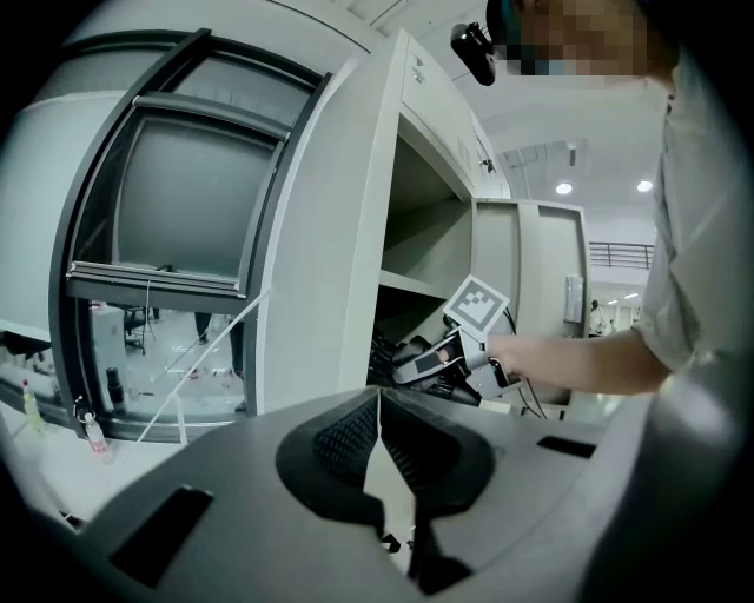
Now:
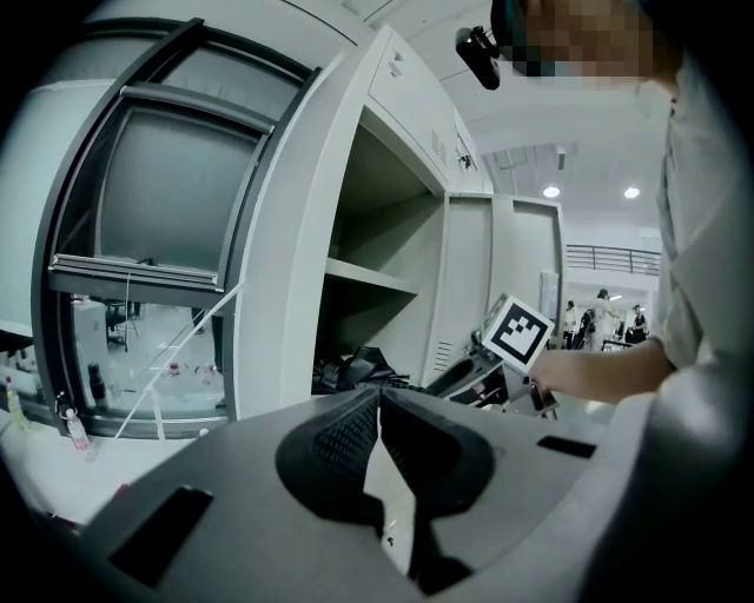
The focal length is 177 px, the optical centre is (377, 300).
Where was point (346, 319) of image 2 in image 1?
hidden
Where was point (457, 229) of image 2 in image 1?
[486, 234]
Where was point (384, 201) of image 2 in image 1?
[408, 207]
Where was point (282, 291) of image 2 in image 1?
[336, 303]
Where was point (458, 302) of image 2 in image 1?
hidden
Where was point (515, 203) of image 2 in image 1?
[540, 208]
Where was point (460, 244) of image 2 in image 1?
[488, 249]
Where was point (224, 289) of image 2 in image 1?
[246, 295]
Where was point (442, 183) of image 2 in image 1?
[469, 188]
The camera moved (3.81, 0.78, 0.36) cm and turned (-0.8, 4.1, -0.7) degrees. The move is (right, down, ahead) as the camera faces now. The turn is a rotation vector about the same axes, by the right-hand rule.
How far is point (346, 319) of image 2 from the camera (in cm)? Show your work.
In image 1: hidden, so can't triangulate
Estimated depth: about 54.9 cm
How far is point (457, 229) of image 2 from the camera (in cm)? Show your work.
In image 1: (486, 234)
Lens distortion: too large to triangulate
Estimated depth: about 33.5 cm
